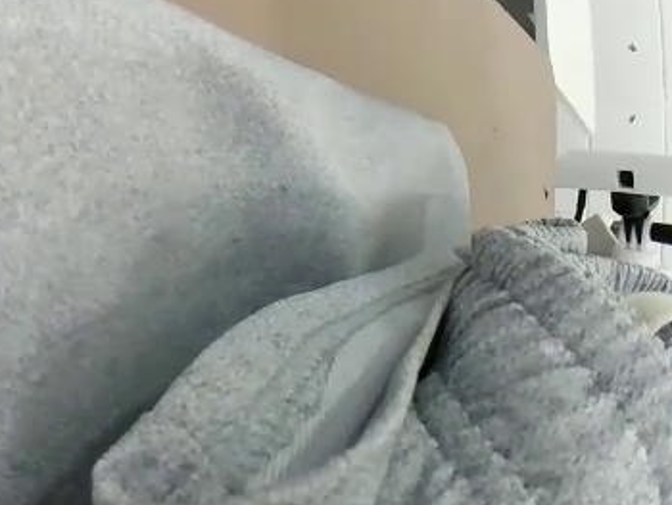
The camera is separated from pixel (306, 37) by 21.6 centimetres.
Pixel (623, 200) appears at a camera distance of 33.1 centimetres.
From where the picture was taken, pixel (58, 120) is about 9.7 centimetres away.
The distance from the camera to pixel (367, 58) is 25.9 centimetres.
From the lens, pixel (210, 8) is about 17.0 centimetres away.
